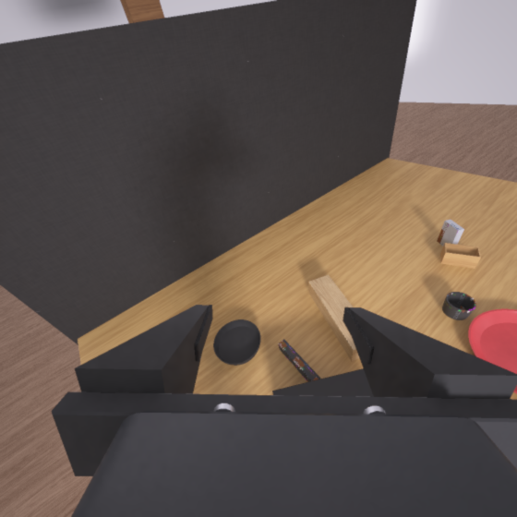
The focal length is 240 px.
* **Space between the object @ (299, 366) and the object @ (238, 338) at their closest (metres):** 0.039 m
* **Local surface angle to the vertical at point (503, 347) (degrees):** 90°
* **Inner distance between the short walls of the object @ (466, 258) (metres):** 0.065 m
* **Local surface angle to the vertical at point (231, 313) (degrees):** 90°
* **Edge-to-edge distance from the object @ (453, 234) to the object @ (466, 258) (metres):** 0.012 m
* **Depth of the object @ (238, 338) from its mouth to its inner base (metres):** 0.018 m
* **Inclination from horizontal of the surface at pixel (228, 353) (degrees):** 0°
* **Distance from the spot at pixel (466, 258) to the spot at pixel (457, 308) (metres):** 0.178 m
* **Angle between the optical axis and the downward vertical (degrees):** 49°
